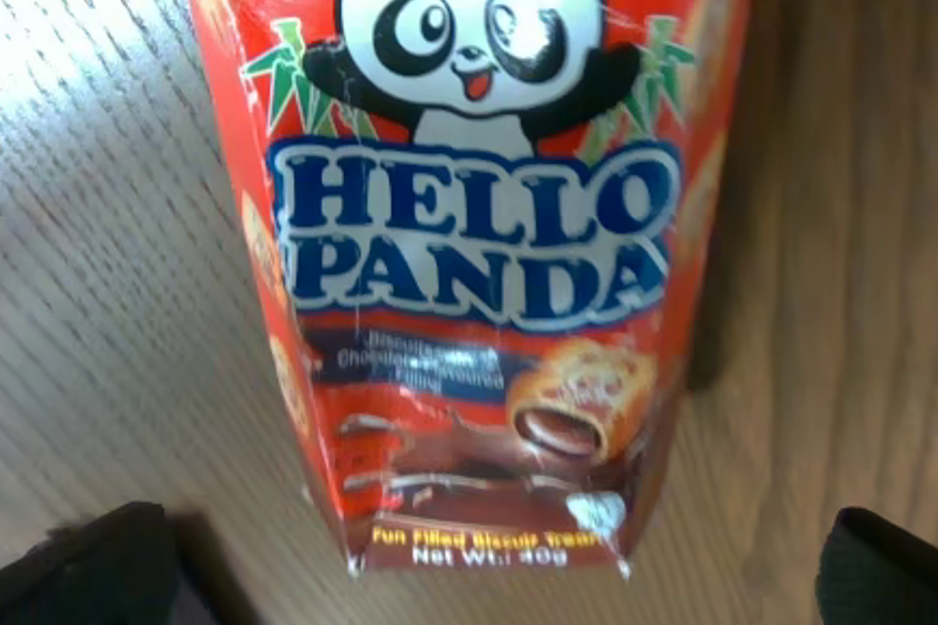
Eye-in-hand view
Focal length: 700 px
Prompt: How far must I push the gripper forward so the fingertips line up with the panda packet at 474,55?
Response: 1.6cm.

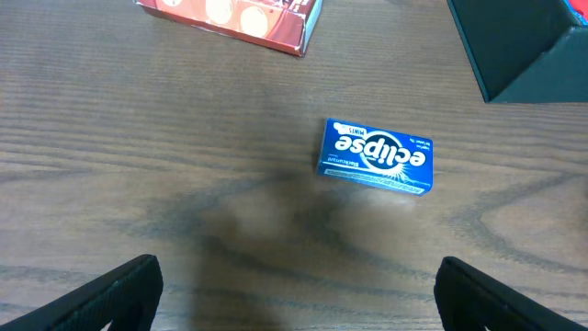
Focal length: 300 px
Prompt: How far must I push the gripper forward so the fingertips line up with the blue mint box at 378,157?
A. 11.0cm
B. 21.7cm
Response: A

